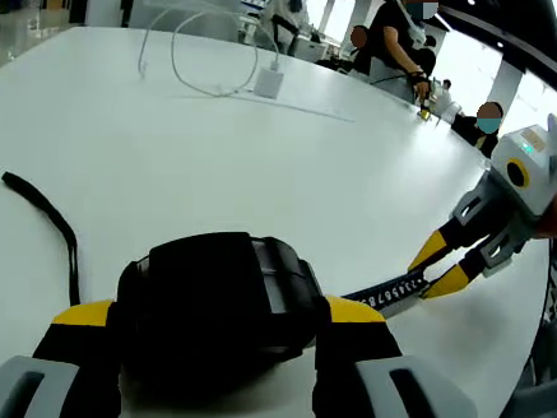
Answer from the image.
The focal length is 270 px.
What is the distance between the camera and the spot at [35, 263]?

119 millimetres

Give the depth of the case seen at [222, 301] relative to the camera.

74 millimetres

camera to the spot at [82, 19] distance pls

3208 millimetres

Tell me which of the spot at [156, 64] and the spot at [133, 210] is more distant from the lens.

the spot at [156, 64]

